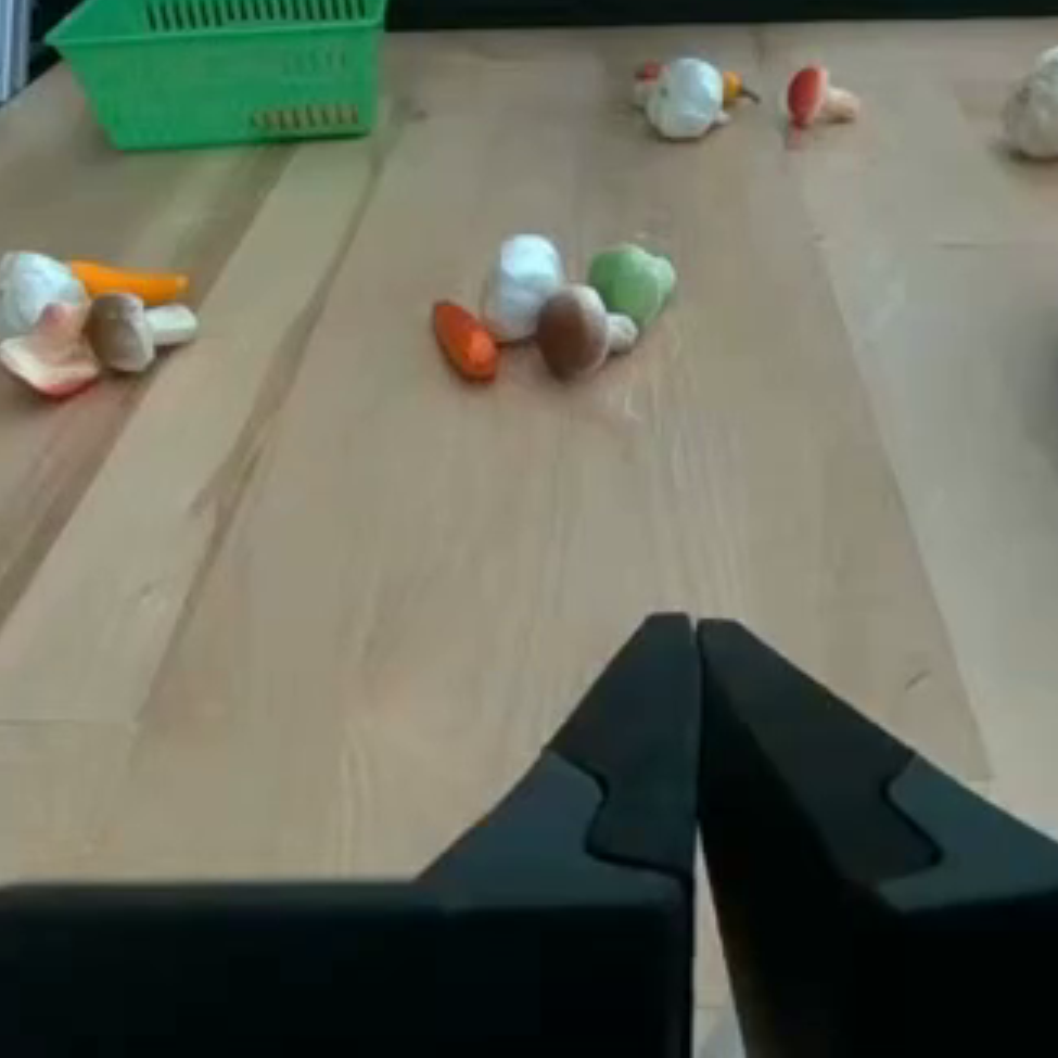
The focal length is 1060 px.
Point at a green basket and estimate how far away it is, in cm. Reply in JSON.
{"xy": [219, 56], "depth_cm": 48.3}
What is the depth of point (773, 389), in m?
0.340
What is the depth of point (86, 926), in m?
0.034
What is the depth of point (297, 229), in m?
0.441
